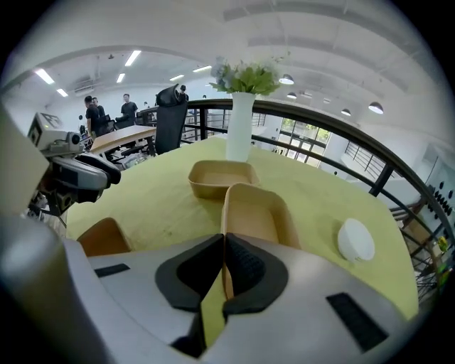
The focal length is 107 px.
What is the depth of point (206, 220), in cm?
20.1
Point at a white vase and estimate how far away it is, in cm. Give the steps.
Position in the image: (240, 128)
Opposite edges: (228, 125), (252, 128)
Size in the image = sqrt((252 - 228)^2 + (128 - 125)^2) = 24 px
True size ≈ 8.3 cm
Distance from the camera = focal length * true size / size in the image = 107 * 8.3 / 24 = 37.0 cm
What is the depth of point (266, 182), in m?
0.316
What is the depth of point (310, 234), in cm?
17.5
